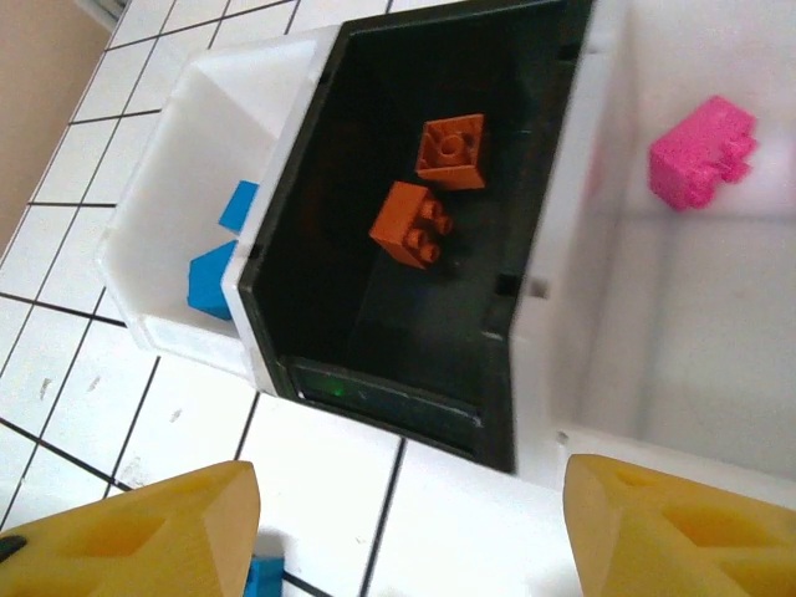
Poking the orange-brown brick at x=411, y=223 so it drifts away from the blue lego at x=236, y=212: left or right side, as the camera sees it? left
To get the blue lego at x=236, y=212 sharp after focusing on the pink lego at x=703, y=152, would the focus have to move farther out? yes
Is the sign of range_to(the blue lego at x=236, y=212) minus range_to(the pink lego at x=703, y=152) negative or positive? positive
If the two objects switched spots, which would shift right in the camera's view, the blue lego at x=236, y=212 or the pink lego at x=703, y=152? the blue lego
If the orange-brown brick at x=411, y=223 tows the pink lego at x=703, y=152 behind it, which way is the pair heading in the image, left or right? left
